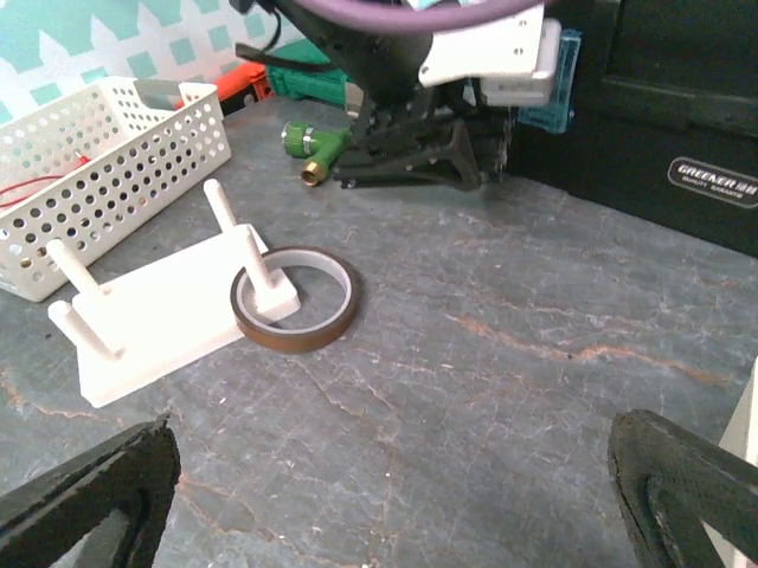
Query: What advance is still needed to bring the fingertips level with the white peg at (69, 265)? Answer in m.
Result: about 0.199 meters
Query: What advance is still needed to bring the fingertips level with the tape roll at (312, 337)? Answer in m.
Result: about 0.194 meters
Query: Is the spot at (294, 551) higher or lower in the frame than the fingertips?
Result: lower
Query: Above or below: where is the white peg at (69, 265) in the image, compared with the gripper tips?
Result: above
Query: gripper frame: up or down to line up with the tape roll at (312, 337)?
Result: down
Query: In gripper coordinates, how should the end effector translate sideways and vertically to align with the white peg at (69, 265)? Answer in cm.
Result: 20.8 centimeters to the left; 5.4 centimeters down
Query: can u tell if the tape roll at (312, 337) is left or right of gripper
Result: left
